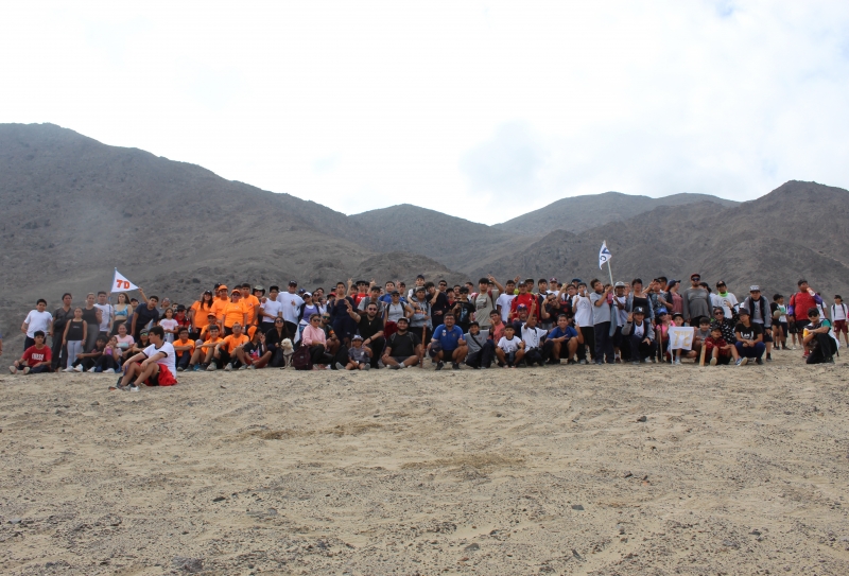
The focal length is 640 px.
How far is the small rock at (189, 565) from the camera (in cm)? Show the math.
Opposite edges: (171, 563), (203, 566)
Actual size ~ 18.1 cm
Size in pixels = sqrt((203 - 171)**2 + (566 - 563)**2) = 32 px
Distance = focal length * actual size / size in pixels = 640 * 18.1 / 32 = 362.0 cm
